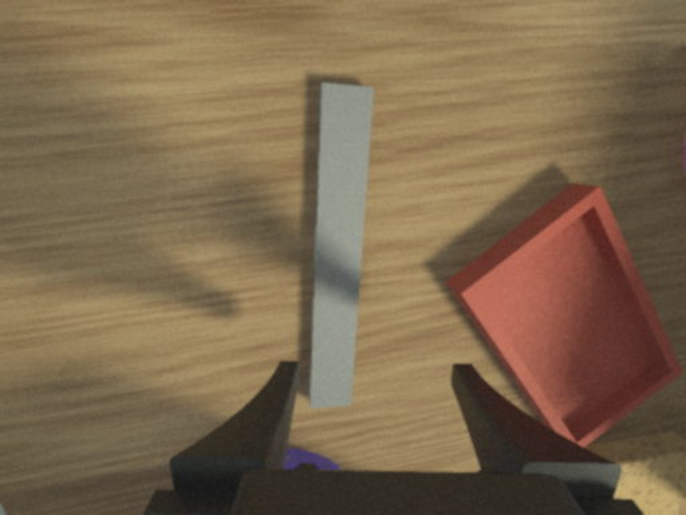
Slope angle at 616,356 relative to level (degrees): 0
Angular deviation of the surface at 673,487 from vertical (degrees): 90
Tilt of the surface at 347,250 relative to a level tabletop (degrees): 0
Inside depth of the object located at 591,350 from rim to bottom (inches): 0.3
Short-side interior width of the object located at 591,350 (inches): 2.2
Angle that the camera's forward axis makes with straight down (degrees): 19
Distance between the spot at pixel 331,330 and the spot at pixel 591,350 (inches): 5.0
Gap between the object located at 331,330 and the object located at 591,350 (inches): 1.5
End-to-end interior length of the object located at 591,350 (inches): 4.0
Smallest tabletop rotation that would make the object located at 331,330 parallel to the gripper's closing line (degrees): 87
